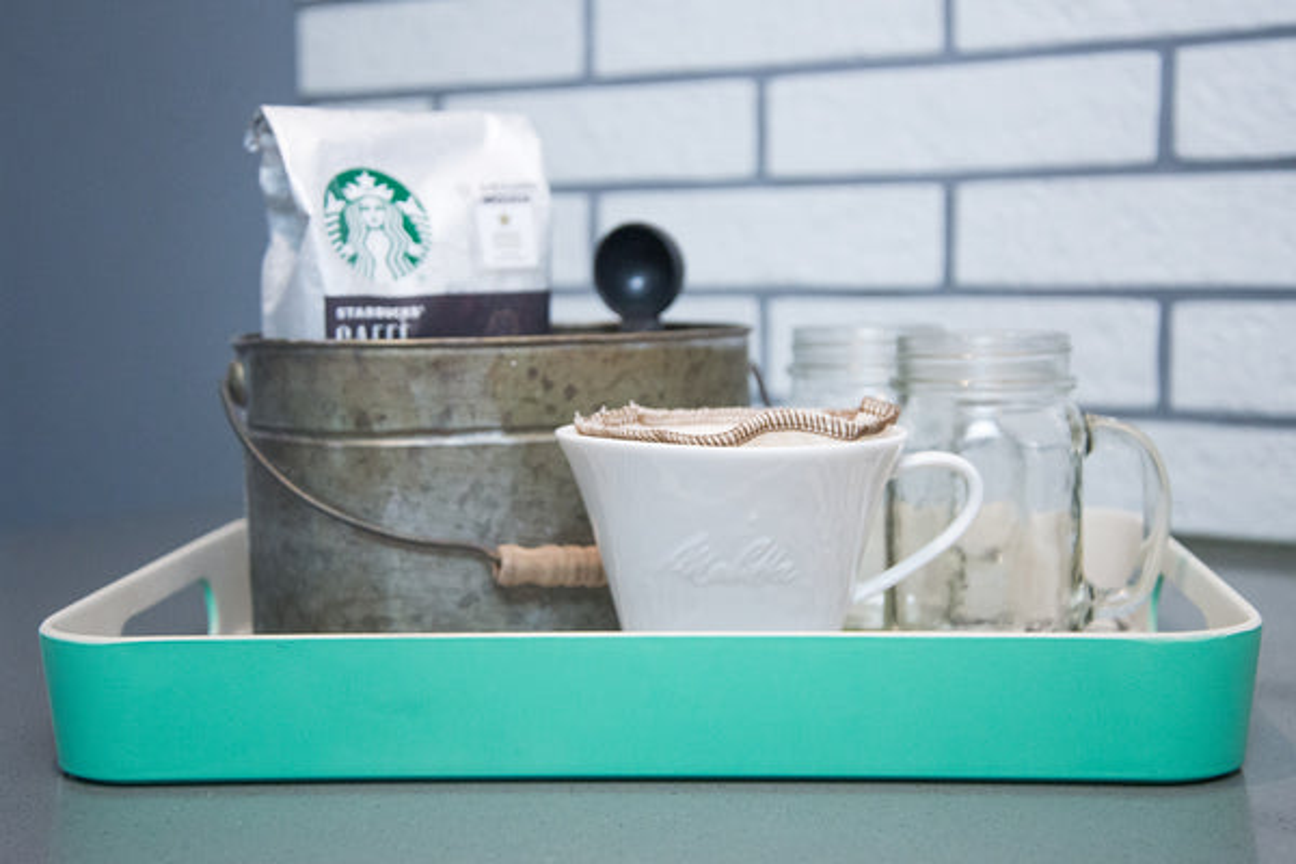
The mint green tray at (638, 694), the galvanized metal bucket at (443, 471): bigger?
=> The mint green tray.
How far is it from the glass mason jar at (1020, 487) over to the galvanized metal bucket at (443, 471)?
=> 0.241 meters.
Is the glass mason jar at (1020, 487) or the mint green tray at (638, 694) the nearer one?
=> The mint green tray.
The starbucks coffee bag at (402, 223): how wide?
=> 0.116 meters.
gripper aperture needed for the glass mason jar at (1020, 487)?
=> 0.113 meters.
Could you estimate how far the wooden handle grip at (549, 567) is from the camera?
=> 0.774 meters.
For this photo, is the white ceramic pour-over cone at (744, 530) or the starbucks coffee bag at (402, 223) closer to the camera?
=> The white ceramic pour-over cone.
